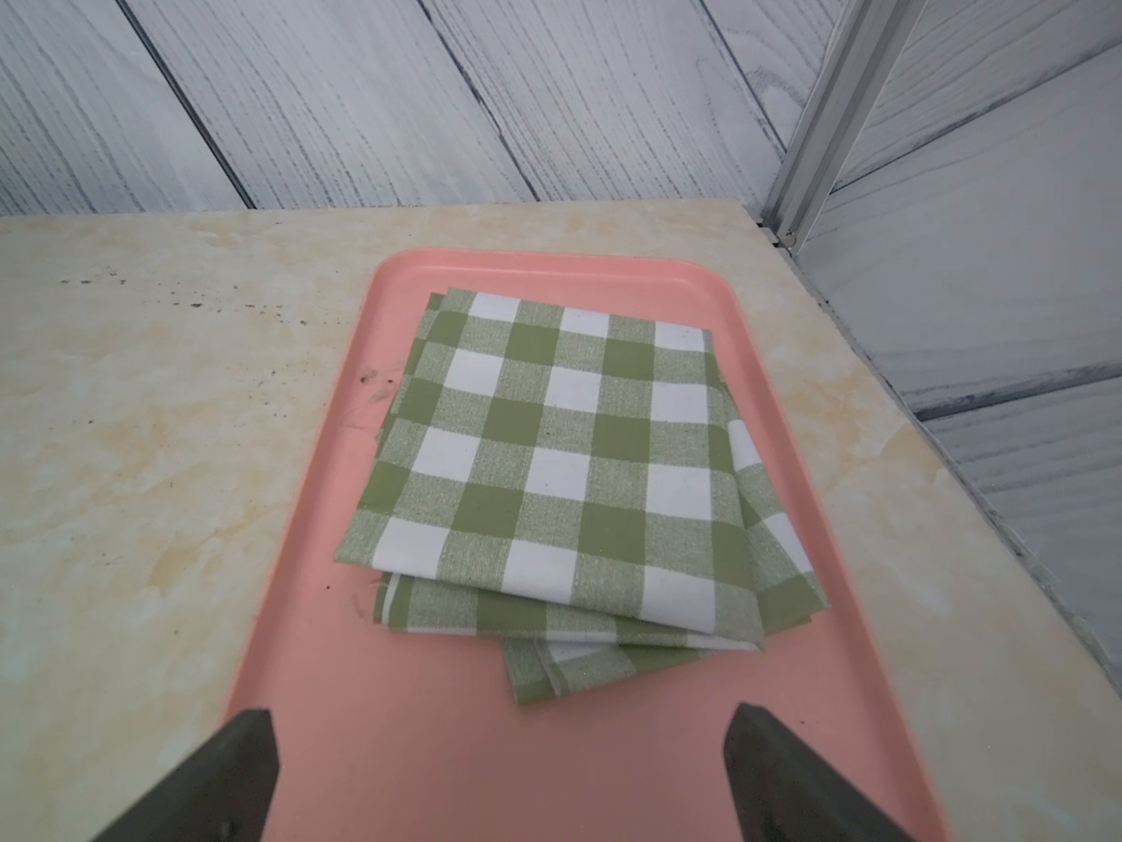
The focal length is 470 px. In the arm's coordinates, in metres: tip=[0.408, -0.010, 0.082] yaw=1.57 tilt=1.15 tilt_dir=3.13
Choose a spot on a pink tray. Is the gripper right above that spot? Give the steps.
Pink tray: at (413, 754)
Going straight down, the gripper lands at: (502, 765)
Gap right in the picture ≈ -0.028 m
Gap up in the picture ≈ 0.003 m
Picture right, in the arm's axes = (cos(yaw), sin(yaw)) = (cos(1.57), sin(1.57)) = (0.001, 1.000)
Picture up, in the arm's axes = (-sin(yaw), cos(yaw)) = (-1.000, 0.001)
Move = gap right * picture right + gap up * picture up = -0.028 * (0.001, 1.000) + 0.003 * (-1.000, 0.001) = (-0.003, -0.028) m
Goal = tip + move = (0.408, -0.010) + (-0.003, -0.028) = (0.405, -0.038) m
Length of the move = sqrt((-0.003)^2 + (-0.028)^2) = 0.028 m
Lined up (within 0.02 m)? 0.028 >= 0.02, so no
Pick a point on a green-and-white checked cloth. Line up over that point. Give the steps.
Green-and-white checked cloth: at (564, 482)
Going straight down, the gripper lands at: (502, 765)
Gap right in the picture ≈ 0.024 m
Gap up in the picture ≈ 0.089 m
Picture right, in the arm's axes = (cos(yaw), sin(yaw)) = (cos(1.57), sin(1.57)) = (0.001, 1.000)
Picture up, in the arm's axes = (-sin(yaw), cos(yaw)) = (-1.000, 0.001)
Move = gap right * picture right + gap up * picture up = 0.024 * (0.001, 1.000) + 0.089 * (-1.000, 0.001) = (-0.089, 0.024) m
Goal = tip + move = (0.408, -0.010) + (-0.089, 0.024) = (0.319, 0.014) m
Length of the move = sqrt((-0.089)^2 + 0.024^2) = 0.092 m
Lined up before the move (within 0.02 m)? 0.092 >= 0.02, so no
